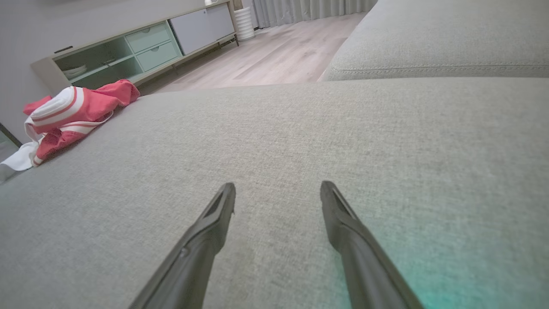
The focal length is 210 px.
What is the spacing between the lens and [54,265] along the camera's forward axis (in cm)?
13.2

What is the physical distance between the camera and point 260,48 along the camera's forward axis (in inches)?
91.72

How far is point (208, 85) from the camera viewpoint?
1.679 metres

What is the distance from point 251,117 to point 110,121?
27.5 centimetres

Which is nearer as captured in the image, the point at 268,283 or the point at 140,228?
the point at 268,283

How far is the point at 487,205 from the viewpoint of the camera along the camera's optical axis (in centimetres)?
9.3

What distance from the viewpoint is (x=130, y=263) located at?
117 mm

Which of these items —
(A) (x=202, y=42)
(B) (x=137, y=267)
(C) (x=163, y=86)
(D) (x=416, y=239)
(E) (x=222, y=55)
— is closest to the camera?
(D) (x=416, y=239)

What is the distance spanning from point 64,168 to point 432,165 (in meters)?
0.354

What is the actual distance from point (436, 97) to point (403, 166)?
103mm

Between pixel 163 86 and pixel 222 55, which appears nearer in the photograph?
pixel 163 86

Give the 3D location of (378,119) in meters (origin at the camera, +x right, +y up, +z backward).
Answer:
(0.080, 0.041, -0.163)

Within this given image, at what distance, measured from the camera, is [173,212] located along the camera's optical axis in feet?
0.449

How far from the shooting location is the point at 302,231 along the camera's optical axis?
0.344 ft

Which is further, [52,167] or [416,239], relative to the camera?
[52,167]

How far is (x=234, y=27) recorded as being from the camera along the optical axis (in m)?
2.593

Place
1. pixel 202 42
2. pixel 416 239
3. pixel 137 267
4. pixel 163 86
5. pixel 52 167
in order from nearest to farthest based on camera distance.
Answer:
pixel 416 239 → pixel 137 267 → pixel 52 167 → pixel 163 86 → pixel 202 42

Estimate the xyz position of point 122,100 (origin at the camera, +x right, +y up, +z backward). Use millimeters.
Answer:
(-300, 139, -406)

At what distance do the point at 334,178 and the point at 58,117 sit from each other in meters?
0.369

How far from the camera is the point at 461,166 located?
112mm

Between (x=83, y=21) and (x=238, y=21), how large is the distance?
1721mm

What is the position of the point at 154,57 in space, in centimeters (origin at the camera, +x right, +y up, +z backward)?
(-106.1, 100.5, -182.8)
